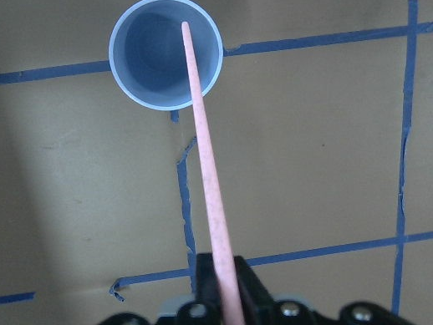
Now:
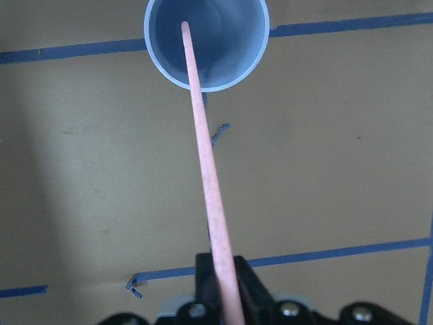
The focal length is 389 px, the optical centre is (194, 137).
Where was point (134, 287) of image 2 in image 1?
[116, 292]
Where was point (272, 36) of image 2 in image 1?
[236, 54]
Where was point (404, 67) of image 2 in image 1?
[361, 79]
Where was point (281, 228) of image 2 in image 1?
[254, 232]
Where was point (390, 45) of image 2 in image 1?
[348, 59]
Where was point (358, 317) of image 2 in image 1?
on the gripper
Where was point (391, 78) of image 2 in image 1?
[350, 90]
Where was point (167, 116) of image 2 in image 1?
[142, 130]
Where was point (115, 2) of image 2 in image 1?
[89, 26]
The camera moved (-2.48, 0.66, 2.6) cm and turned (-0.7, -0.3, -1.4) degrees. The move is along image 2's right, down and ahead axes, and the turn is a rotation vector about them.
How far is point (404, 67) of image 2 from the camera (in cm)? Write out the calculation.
In image 1: (361, 79)
Lens distortion: small
With the camera's turn undone = (361, 79) rotated by (0.7, 0.3, 1.4) degrees = (365, 78)
Disparity in x = 365 - 404 = -39 px
Pixels from centre = 365 - 194 = 171 px
Depth = (focal length * move right - pixels from centre * move ahead) / disparity = (389 * (-2.48) - 171 * 2.6) / (-39) = (-964.72 - 444.6) / (-39) = -1409.32 / (-39) = 36.1 cm
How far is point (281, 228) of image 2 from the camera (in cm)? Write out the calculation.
In image 1: (254, 232)
Lens distortion: small
With the camera's turn undone = (254, 232) rotated by (0.7, 0.3, 1.4) degrees = (254, 229)
Disparity in x = 254 - 281 = -27 px
Pixels from centre = 254 - 194 = 60 px
Depth = (focal length * move right - pixels from centre * move ahead) / disparity = (389 * (-2.48) - 60 * 2.6) / (-27) = (-964.72 - 156) / (-27) = -1120.72 / (-27) = 41.5 cm
